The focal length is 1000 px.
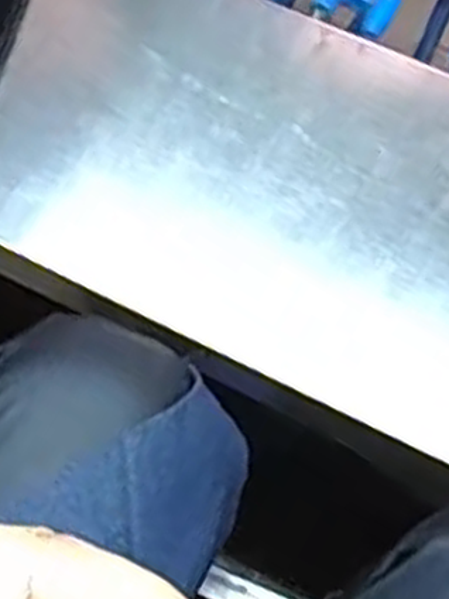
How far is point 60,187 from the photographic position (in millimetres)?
591

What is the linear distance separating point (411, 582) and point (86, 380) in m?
0.186

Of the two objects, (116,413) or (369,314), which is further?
(369,314)

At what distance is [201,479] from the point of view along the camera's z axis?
1.811 feet

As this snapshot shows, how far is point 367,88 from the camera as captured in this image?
62.3 centimetres

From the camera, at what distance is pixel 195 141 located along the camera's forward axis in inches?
23.79

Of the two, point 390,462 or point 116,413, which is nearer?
point 116,413

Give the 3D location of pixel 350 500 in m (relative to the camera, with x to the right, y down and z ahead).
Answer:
(0.102, 0.161, 0.827)

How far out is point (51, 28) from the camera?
0.630 metres

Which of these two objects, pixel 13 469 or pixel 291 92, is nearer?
pixel 13 469

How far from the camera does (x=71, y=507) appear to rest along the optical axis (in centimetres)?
49.2

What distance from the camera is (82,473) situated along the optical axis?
0.496 m

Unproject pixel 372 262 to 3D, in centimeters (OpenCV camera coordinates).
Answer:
(8.5, -2.2, 57.5)

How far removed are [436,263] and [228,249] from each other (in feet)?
0.398

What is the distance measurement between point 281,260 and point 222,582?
45.9 centimetres

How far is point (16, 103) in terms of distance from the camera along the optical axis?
0.605m

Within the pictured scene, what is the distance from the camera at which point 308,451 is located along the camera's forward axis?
0.866 meters

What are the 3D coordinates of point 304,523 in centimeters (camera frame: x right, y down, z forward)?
(6.6, 18.3, 84.9)

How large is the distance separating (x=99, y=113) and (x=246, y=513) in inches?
16.35

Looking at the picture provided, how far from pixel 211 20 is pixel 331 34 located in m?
0.079

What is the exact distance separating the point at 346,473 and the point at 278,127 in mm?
346
